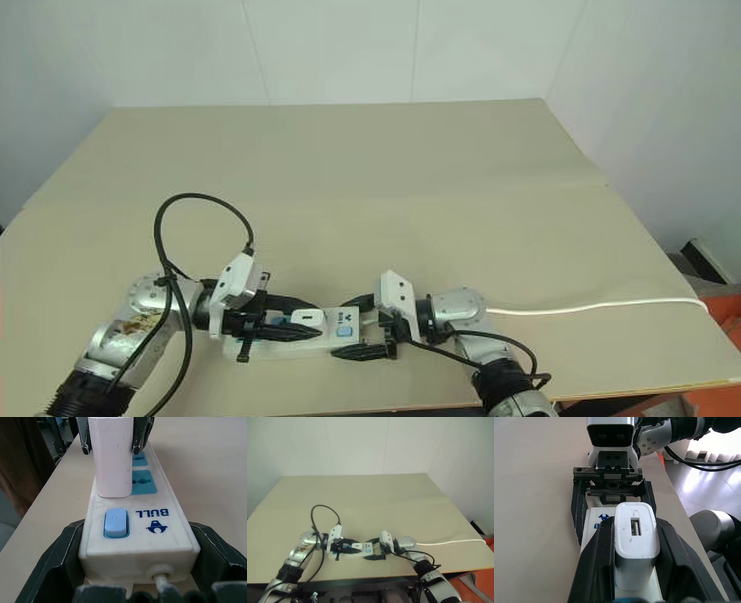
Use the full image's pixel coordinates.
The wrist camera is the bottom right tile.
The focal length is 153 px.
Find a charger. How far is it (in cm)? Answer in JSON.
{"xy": [634, 543], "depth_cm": 7.5}
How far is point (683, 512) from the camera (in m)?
0.202
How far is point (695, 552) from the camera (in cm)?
6.6
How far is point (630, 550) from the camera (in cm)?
7.2
